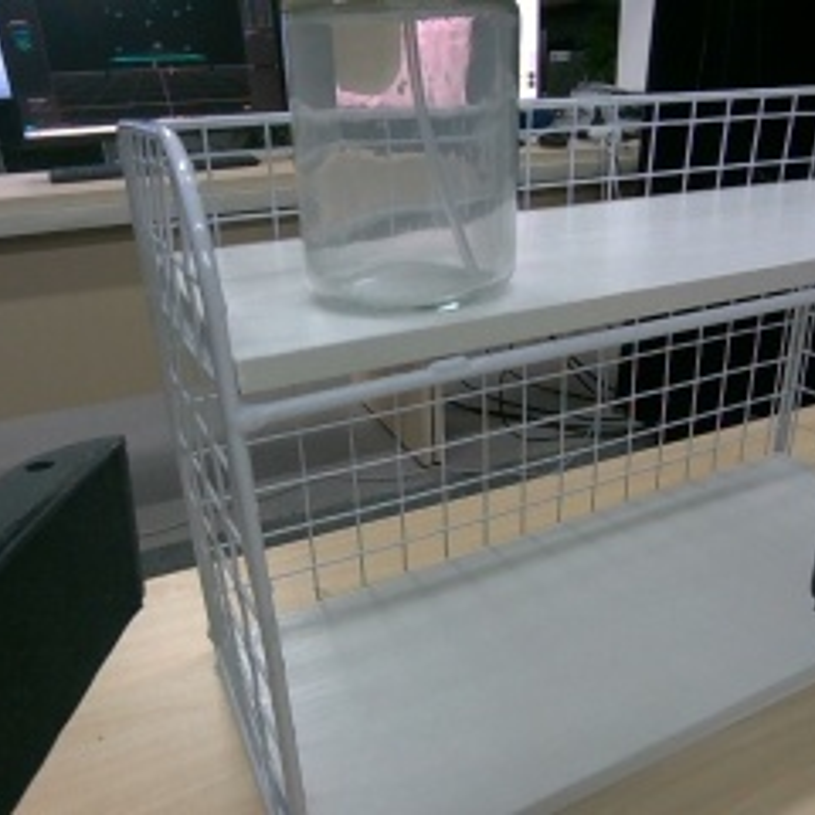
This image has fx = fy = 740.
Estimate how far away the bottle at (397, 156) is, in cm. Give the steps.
Actual size ≈ 5.9 cm
Endpoints: (293, 156), (517, 156)
Apparent size = 517 - 293 = 224 px
Distance = focal length · actual size / apparent size = 740 · 5.9 / 224 = 19.5 cm
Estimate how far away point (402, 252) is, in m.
0.188
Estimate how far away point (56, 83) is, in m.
1.525
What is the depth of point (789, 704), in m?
0.324
